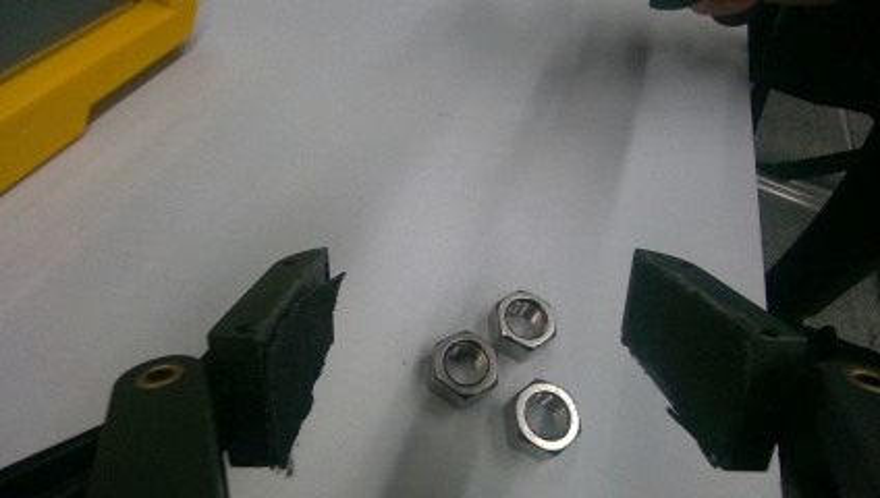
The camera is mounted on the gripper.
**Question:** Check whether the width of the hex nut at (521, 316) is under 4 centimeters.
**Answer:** yes

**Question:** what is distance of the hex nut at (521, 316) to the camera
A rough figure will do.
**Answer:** I'd say 16 centimeters.

